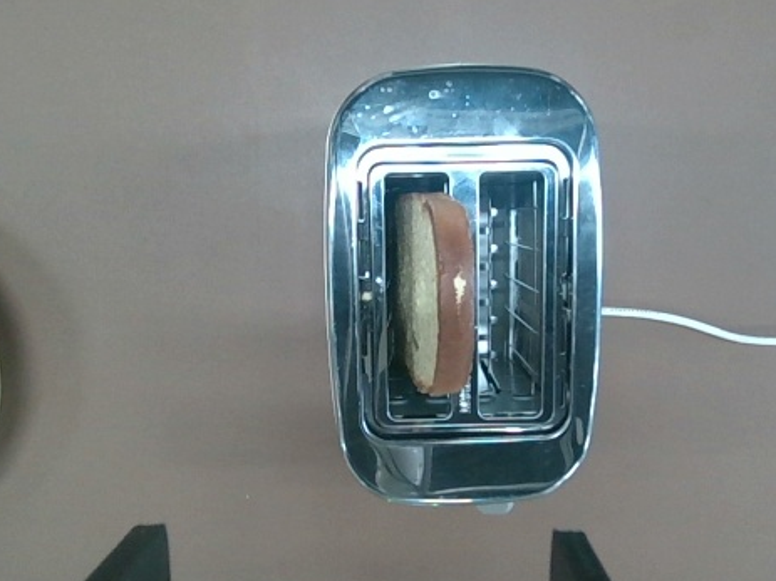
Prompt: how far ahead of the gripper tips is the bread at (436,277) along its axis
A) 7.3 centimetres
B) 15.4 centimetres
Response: B

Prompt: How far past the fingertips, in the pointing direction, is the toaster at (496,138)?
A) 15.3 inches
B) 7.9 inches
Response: B

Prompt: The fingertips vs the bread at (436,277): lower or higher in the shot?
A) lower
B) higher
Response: A

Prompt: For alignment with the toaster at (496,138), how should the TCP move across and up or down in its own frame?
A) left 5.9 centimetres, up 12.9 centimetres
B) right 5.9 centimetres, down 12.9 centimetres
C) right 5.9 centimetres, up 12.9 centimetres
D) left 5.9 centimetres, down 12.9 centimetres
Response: C

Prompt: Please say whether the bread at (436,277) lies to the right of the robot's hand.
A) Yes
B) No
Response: A

